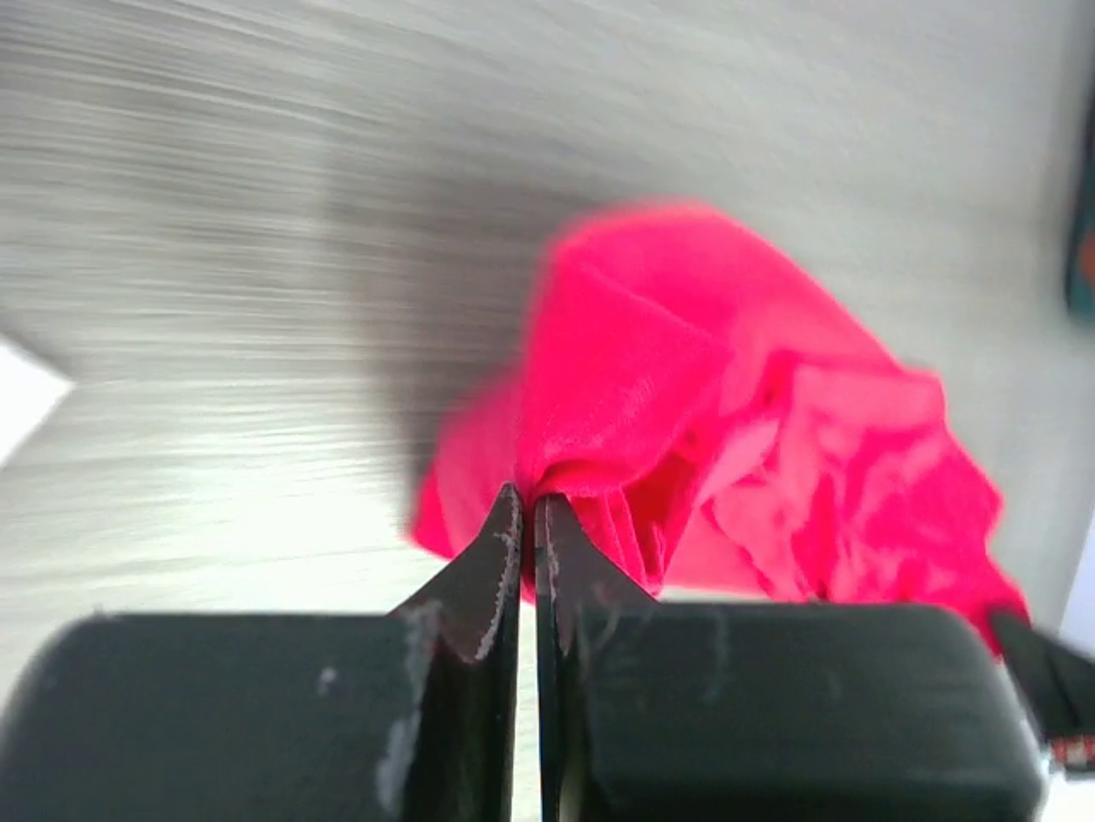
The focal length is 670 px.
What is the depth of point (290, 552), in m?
0.310
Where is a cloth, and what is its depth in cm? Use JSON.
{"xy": [736, 440], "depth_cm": 40.1}
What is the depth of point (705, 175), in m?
0.359
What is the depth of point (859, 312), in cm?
43.5
